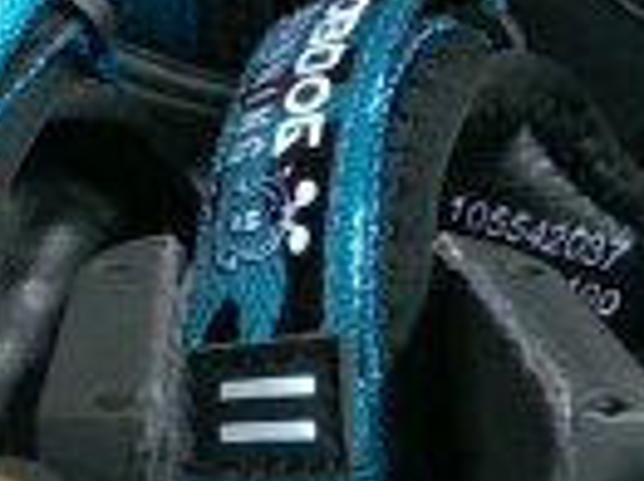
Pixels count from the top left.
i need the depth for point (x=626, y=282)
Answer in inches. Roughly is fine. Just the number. 5
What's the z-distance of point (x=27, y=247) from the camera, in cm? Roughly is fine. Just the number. 12
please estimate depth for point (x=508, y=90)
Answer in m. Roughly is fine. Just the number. 0.11
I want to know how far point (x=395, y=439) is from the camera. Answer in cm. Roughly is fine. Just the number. 9
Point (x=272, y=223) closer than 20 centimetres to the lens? Yes
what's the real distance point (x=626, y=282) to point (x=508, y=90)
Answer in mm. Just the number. 27
